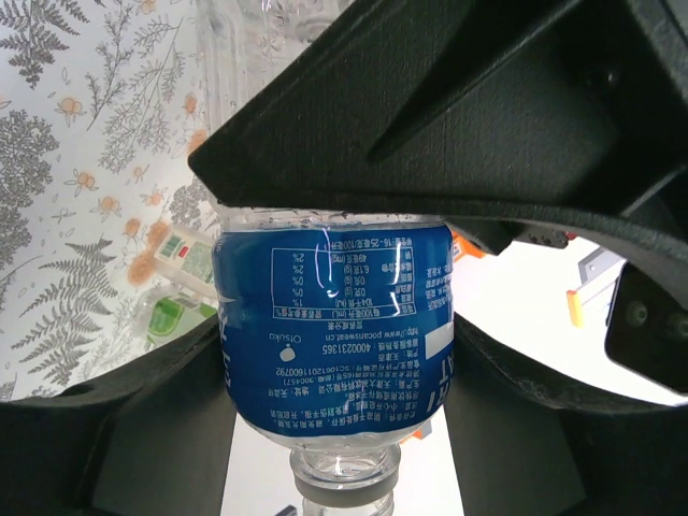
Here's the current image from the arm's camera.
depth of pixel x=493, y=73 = 8.5 centimetres
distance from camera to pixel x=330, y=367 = 9.2 centimetres
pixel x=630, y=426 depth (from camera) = 4.7 centimetres
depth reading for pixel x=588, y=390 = 7.4 centimetres
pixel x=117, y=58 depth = 34.0 centimetres
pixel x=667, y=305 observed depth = 14.0 centimetres
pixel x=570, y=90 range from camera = 8.7 centimetres
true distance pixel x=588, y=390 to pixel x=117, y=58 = 39.6 centimetres
